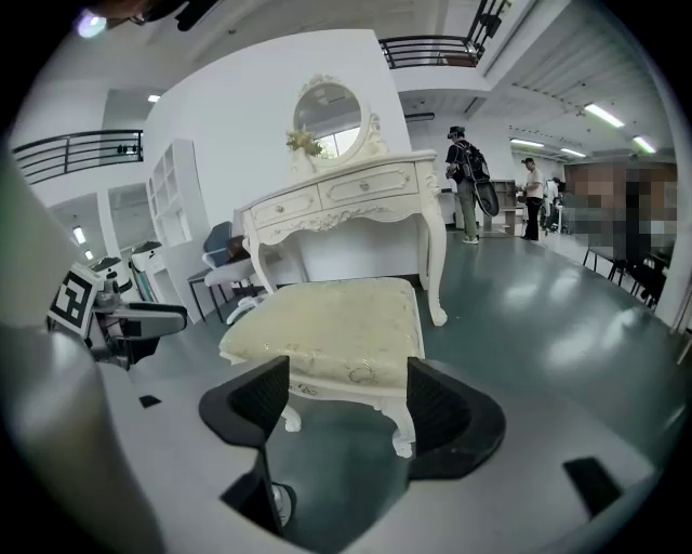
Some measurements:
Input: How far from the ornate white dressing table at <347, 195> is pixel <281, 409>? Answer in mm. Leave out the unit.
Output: 679
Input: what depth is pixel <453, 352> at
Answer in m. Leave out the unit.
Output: 0.563
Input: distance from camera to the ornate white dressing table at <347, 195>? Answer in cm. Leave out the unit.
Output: 61.3
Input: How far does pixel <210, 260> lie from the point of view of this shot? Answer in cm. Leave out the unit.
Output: 104.2
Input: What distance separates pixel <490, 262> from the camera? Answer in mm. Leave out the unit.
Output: 1208
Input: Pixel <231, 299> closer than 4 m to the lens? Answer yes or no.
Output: yes
